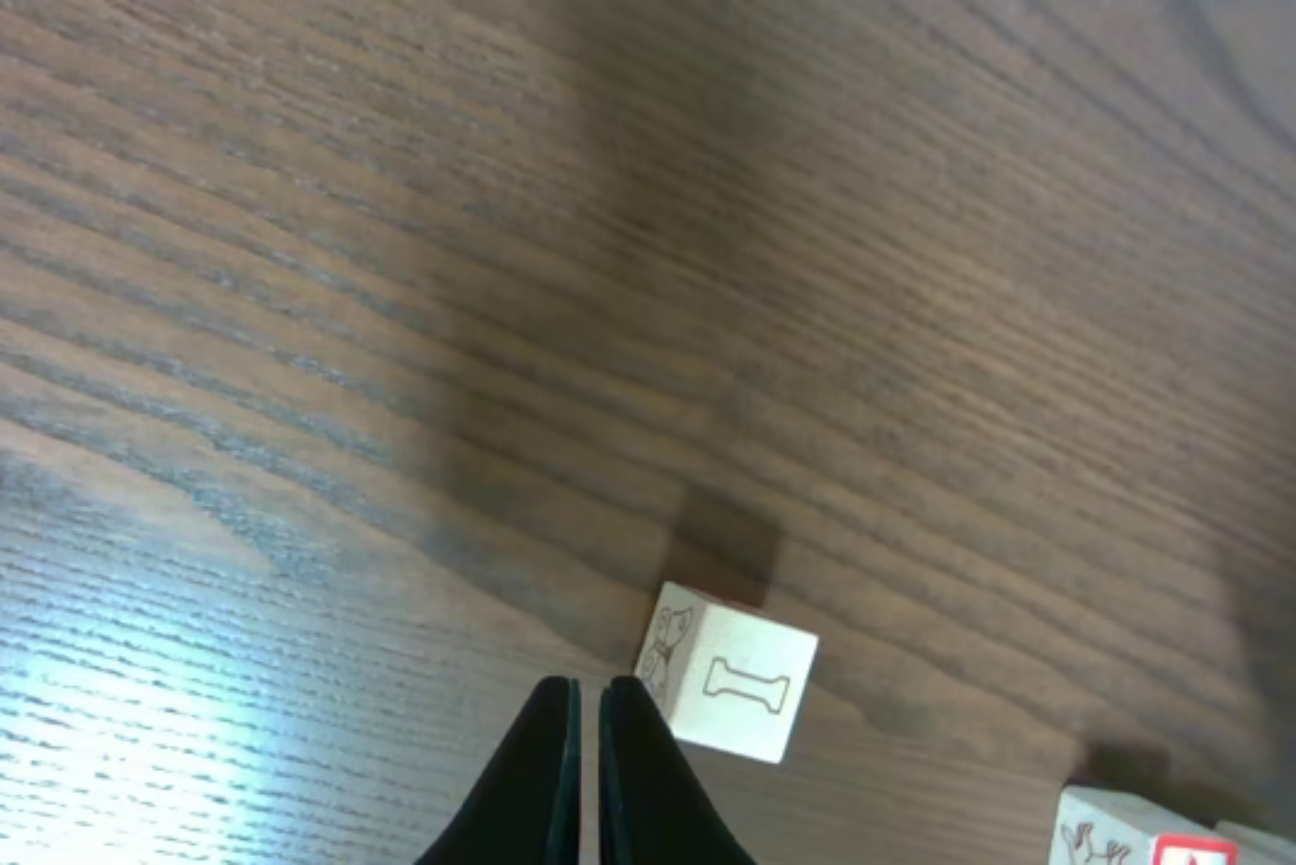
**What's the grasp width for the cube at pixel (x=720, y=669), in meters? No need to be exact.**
0.04 m.

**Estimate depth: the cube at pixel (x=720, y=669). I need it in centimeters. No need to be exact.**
17 cm.

